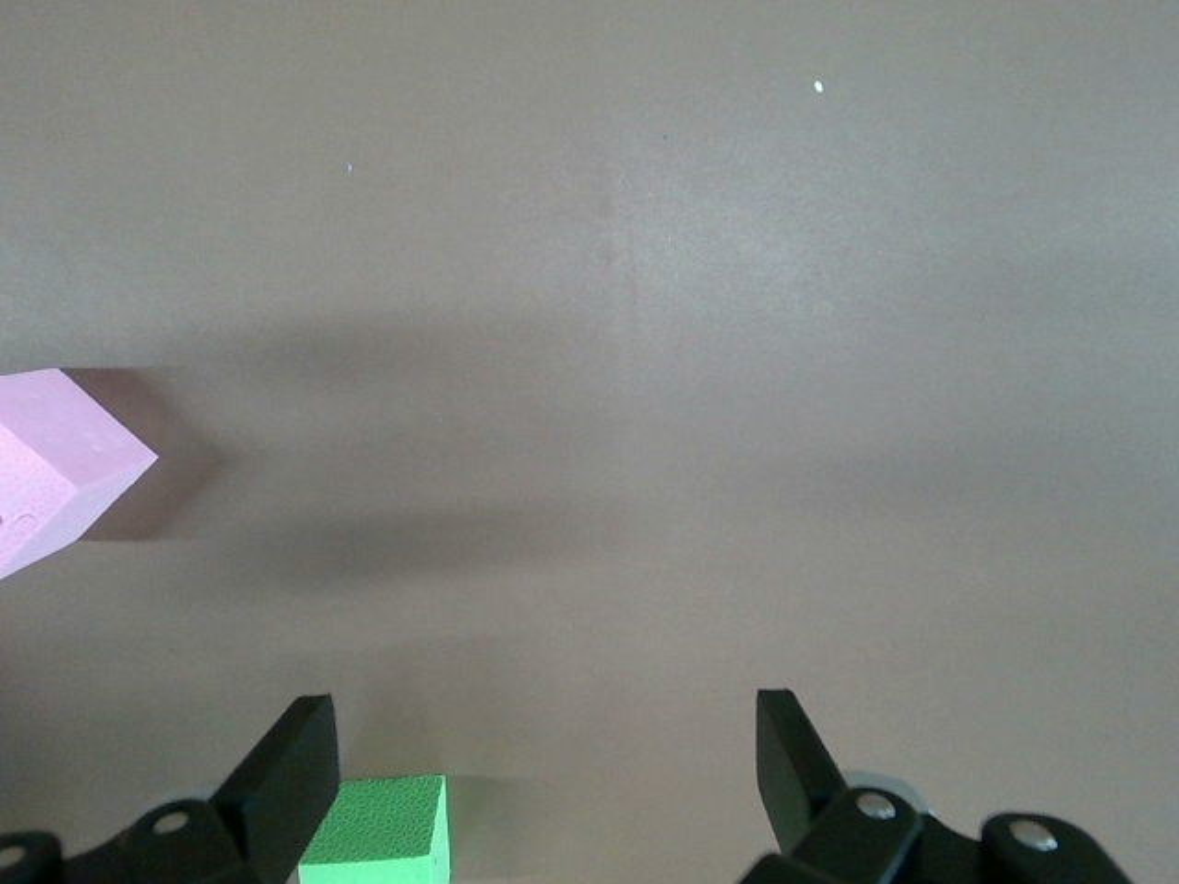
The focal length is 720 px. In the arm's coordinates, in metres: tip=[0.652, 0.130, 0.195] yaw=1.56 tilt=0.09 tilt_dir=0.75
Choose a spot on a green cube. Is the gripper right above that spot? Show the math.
Green cube: at (378, 818)
Going straight down, the gripper lands at: (543, 493)
Offset right in the image ≈ -0.086 m
Offset up in the image ≈ -0.158 m
Image right, in the arm's axes = (cos(yaw), sin(yaw)) = (cos(1.56), sin(1.56)) = (0.011, 1.000)
Image up, in the arm's axes = (-sin(yaw), cos(yaw)) = (-1.000, 0.011)
Move = offset right × image right + offset up × image up = -0.086 × (0.011, 1.000) + (-0.158) × (-1.000, 0.011) = (0.157, -0.088) m
New position = tip + move = (0.652, 0.130) + (0.157, -0.088) = (0.809, 0.042) m
Distance to move = √(0.157² + (-0.088)²) = 0.180 m
Lined up (within 0.02 m)? 0.180 ≥ 0.02, so no
